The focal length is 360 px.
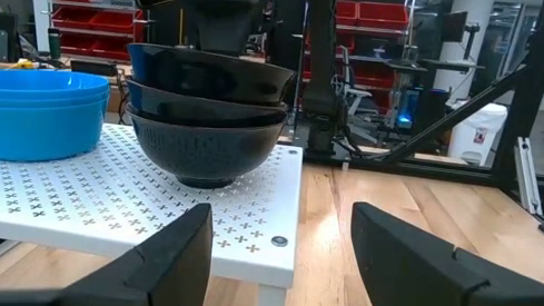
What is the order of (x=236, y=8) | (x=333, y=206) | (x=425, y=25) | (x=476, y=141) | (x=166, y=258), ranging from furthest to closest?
(x=425, y=25) → (x=476, y=141) → (x=333, y=206) → (x=236, y=8) → (x=166, y=258)

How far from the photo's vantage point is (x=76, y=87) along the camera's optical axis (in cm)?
33.1

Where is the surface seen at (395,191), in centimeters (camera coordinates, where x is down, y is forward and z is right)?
(7.1, 66.6, 22.3)

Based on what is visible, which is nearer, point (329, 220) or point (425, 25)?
point (329, 220)

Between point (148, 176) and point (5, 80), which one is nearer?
point (148, 176)

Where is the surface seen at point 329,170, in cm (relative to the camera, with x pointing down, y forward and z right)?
(3.7, 74.0, 11.6)

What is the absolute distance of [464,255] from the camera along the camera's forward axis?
74 millimetres

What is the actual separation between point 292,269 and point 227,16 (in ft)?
0.711

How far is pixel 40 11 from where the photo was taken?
3881 millimetres

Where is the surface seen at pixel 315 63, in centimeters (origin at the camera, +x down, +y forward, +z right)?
(-16.5, 67.7, 7.9)

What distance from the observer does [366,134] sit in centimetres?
431.7

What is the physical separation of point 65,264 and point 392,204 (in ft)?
1.606

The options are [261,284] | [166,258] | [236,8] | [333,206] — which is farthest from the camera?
[333,206]

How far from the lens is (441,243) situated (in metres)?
0.079

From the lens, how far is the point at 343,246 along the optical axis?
0.467 metres

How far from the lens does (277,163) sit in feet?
1.103

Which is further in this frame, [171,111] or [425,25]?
[425,25]

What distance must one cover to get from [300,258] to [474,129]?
4.022 metres

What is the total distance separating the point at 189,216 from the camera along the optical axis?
9.3 cm

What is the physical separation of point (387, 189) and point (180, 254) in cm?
64.6

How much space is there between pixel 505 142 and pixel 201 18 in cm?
68.0

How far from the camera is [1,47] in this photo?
91.55 inches

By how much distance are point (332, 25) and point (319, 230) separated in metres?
0.349
